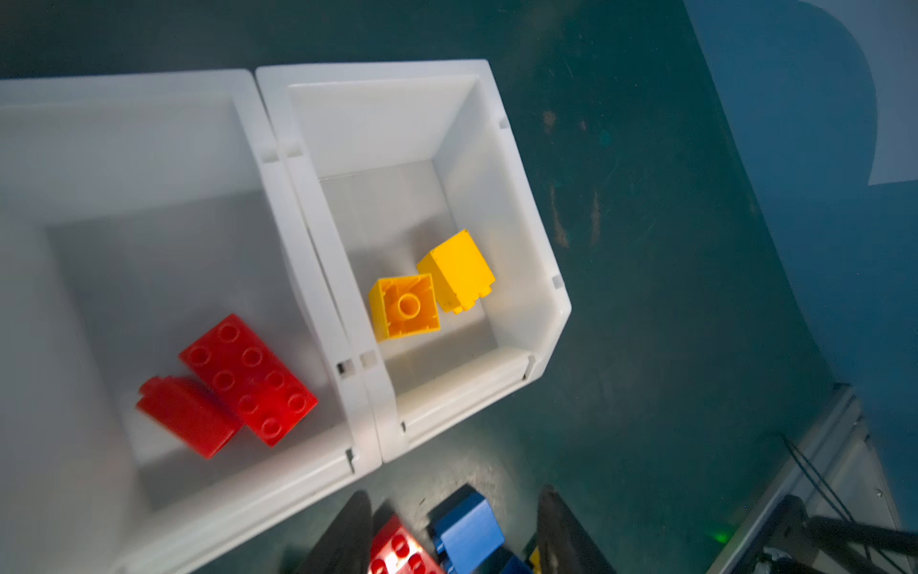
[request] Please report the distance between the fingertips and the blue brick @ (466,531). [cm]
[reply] Approximately 14.8 cm.
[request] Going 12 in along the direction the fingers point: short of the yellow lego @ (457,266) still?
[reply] No
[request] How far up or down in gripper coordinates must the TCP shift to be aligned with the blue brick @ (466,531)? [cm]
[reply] 13.2 cm down.
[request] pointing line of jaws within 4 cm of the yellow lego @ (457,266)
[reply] Yes
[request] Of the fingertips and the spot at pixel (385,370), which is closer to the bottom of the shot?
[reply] The fingertips.
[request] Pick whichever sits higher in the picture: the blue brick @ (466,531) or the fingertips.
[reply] The fingertips.
